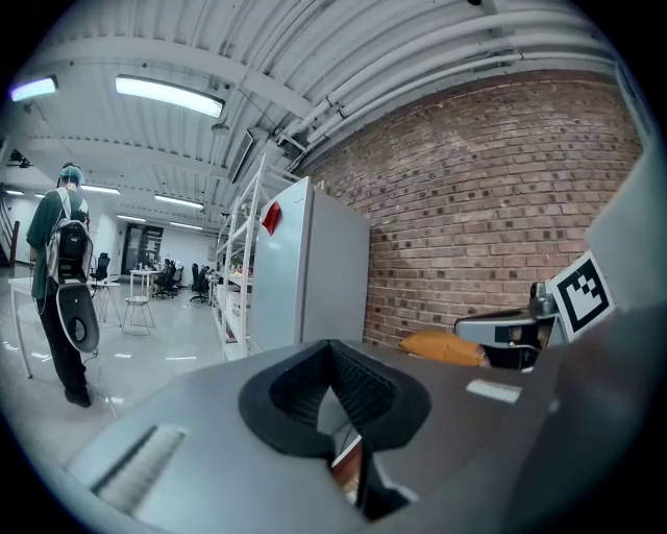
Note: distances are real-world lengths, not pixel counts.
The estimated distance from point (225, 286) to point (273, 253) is 133.9 centimeters.
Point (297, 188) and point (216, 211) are 409.7 centimeters apart.
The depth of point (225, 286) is 164.0 centimeters.
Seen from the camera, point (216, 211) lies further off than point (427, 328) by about 273.6 centimeters.
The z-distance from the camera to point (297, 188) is 66.3 centimeters.
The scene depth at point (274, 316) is 67.5 centimeters.
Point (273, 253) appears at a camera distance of 74.4 centimeters.
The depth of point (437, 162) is 76.0 centimeters.
